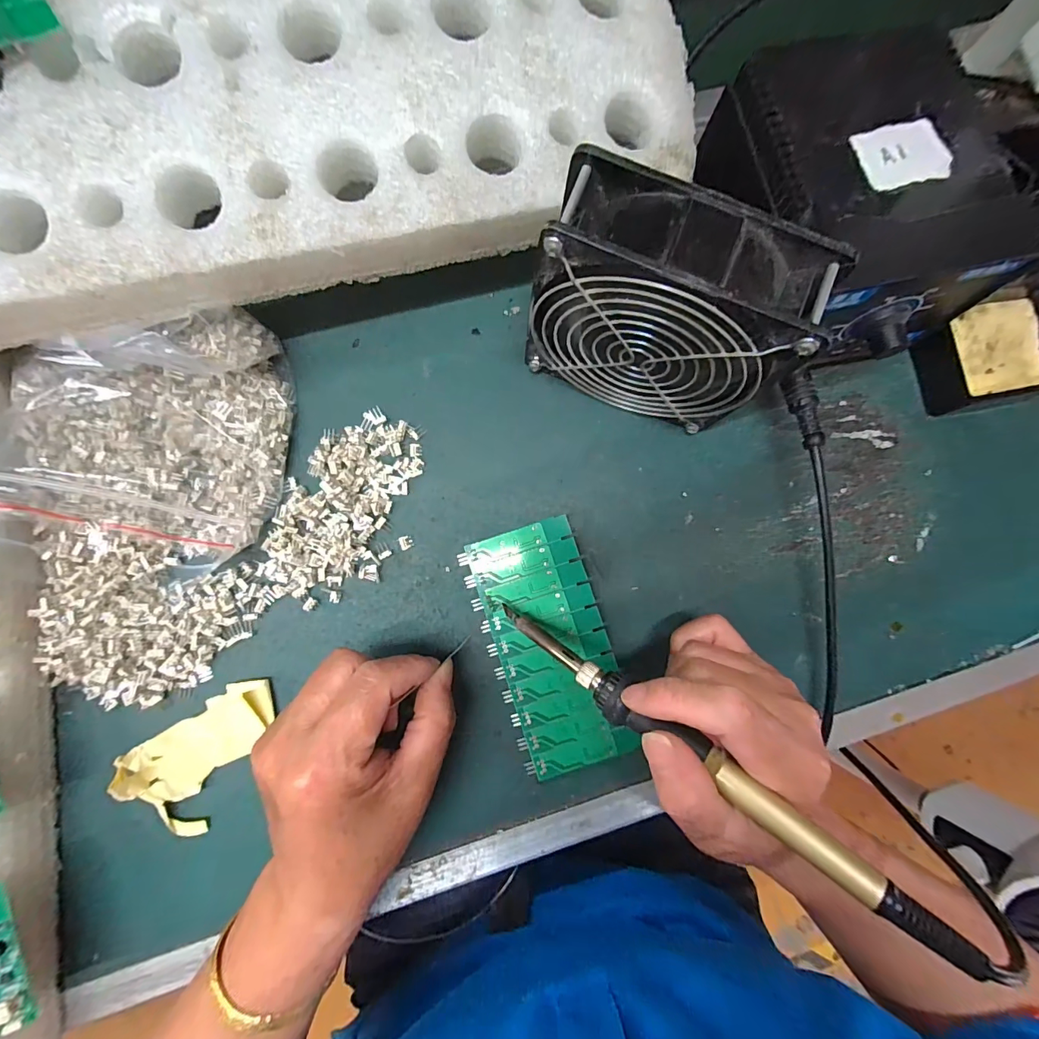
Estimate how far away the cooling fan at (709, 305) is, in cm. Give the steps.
Opposite edges: (541, 235), (828, 343)
Actual span ≈ 15.5 cm
Apparent span = √((828 − 541)² + (343 − 235)²) = 307 px
Focal length ≈ 450 px
Distance from the camera = focal length × actual span / apparent span = 450 × 15.5 / 307 = 22.7 cm
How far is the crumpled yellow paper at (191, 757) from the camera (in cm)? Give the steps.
Opposite edges: (265, 678), (172, 833)
Actual span ≈ 9.8 cm
Apparent span = √((265 − 172)² + (833 − 678)²) = 181 px
Distance from the camera = focal length × actual span / apparent span = 450 × 9.8 / 181 = 24.4 cm
